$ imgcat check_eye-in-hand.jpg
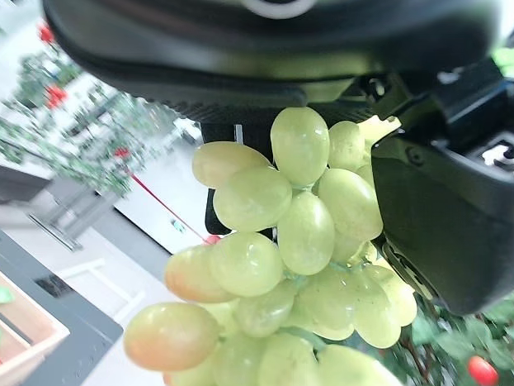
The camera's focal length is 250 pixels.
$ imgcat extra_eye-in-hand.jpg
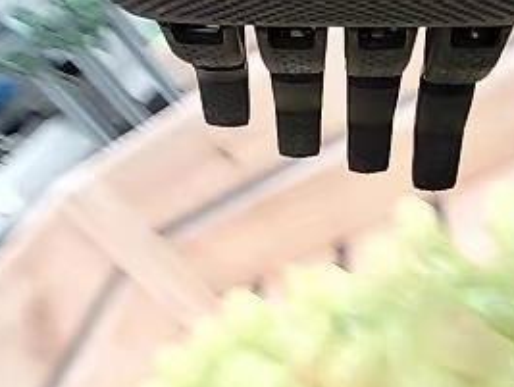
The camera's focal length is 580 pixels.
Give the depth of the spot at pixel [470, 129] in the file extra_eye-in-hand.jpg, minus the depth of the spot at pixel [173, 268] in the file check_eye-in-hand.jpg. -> 0.241 m.
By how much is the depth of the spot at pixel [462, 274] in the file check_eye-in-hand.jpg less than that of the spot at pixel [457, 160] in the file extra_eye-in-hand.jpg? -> 0.110 m.
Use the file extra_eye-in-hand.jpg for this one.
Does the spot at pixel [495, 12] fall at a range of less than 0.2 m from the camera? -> Yes.
